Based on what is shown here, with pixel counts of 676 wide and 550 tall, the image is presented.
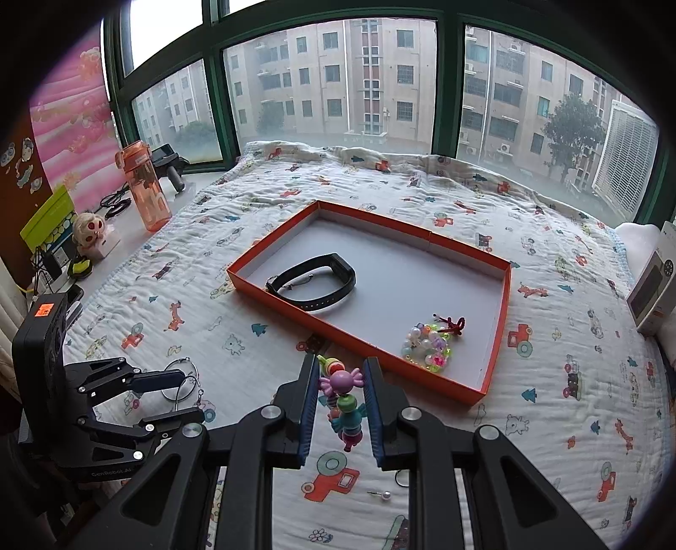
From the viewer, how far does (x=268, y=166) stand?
0.58m

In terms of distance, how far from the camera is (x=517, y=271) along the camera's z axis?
30.8 centimetres

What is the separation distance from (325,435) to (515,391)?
0.598ft

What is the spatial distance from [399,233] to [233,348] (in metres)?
0.26

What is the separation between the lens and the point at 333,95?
0.49 meters

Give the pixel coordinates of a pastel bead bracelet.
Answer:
[427,347]

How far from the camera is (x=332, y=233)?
0.38 metres

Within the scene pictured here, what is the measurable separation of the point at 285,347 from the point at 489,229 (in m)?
0.37

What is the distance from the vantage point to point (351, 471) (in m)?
0.17

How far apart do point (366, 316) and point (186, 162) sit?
0.85 meters

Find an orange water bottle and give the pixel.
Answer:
(146, 186)

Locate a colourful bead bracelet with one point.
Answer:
[344, 406]

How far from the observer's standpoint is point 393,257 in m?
0.34

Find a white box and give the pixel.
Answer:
[651, 288]

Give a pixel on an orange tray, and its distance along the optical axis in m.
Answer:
(501, 330), 0.215 m

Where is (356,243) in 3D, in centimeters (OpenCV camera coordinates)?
(2.4, -7.0, 35.9)

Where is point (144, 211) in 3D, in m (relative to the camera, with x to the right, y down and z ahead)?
(-0.442, -0.184, 0.446)

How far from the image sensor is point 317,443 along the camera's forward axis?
0.604 ft

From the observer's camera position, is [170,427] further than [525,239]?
No

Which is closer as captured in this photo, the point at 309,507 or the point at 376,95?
the point at 309,507

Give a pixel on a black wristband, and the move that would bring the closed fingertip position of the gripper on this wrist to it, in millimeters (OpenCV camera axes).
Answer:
(315,281), offset (-30, -49, 181)

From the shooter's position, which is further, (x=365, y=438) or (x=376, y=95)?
(x=376, y=95)

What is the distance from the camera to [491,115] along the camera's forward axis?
1.267 ft
